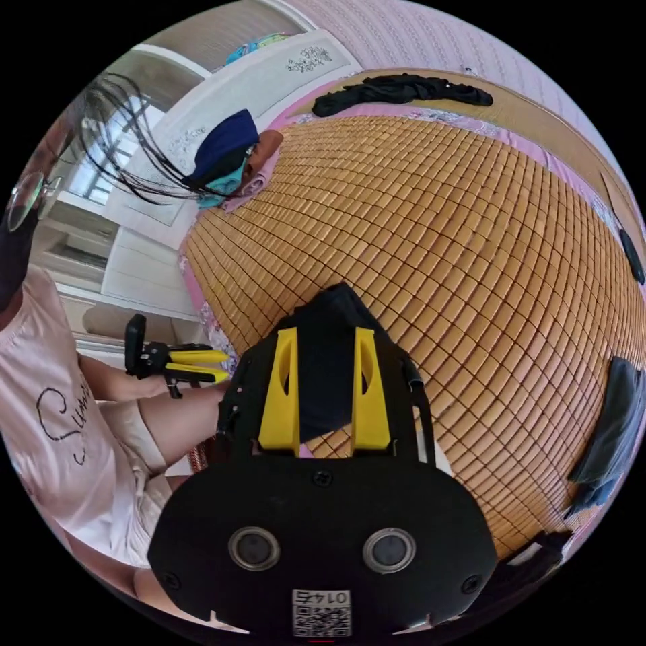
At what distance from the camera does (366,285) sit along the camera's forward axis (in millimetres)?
351

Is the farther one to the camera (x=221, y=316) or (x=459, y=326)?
(x=221, y=316)

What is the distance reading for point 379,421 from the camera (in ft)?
0.212

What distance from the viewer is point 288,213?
0.489 meters

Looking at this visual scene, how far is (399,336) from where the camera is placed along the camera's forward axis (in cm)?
30.9

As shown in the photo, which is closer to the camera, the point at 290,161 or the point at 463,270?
the point at 463,270

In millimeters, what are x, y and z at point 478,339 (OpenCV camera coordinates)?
(254, 20, 247)

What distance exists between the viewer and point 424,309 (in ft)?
0.971

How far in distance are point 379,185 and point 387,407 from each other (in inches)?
19.47

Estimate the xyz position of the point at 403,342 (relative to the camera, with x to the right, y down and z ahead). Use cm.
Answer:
(13.6, 2.5, 30.5)

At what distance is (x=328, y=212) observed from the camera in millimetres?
422

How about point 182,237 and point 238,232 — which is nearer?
point 238,232

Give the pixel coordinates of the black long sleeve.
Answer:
(326,377)

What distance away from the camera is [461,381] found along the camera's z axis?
0.250 m

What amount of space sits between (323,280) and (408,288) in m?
0.176

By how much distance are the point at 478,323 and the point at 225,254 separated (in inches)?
29.88

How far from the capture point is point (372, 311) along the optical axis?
0.337m

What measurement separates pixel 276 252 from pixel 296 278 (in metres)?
0.119
